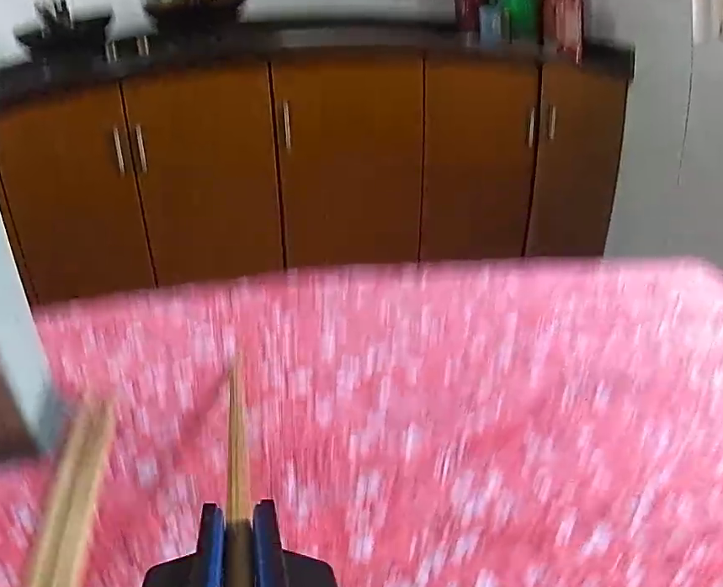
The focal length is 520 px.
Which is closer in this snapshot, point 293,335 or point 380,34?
point 293,335

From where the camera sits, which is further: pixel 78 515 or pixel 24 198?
pixel 24 198

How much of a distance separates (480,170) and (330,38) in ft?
1.917

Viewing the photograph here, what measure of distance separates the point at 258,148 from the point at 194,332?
1.110 meters

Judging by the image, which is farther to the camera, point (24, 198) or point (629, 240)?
point (629, 240)

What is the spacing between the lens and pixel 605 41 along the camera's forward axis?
156.8 centimetres

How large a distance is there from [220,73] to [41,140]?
50.3 centimetres

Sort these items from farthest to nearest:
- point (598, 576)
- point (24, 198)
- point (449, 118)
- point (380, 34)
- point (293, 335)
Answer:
point (380, 34)
point (449, 118)
point (24, 198)
point (293, 335)
point (598, 576)

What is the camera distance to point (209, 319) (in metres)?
0.347

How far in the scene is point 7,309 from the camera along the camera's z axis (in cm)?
20.1

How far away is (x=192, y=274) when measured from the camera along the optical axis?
4.828 ft

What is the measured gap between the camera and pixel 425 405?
0.930ft

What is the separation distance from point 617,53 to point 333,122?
1.047m

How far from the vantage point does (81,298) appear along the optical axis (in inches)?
55.02

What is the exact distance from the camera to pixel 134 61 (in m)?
1.191

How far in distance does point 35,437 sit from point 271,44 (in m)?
1.338

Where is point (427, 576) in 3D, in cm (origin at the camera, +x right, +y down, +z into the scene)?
(3.2, 11.1, 18.7)

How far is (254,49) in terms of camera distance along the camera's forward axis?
1.231 metres

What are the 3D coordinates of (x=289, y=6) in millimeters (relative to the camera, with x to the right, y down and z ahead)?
(-192, -1053, 1678)

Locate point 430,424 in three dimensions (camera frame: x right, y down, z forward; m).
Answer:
(0.038, 0.068, 0.270)

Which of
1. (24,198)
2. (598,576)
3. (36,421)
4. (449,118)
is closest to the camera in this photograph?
(598,576)

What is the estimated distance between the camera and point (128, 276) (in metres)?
1.412

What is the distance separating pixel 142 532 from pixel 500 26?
187.2cm
